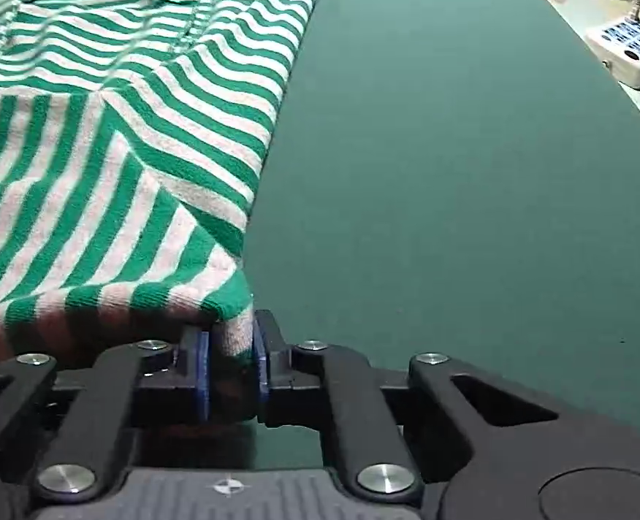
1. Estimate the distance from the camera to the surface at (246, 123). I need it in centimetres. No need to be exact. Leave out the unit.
26
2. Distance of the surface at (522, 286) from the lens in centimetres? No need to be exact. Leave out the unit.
22
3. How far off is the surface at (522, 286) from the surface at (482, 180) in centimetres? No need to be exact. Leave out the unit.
7
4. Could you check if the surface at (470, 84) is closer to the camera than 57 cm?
Yes.
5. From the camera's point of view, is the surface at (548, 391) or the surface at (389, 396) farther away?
surface at (548, 391)
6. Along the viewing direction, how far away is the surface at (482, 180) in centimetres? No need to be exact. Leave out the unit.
26
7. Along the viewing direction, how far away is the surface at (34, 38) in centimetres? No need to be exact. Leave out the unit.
31
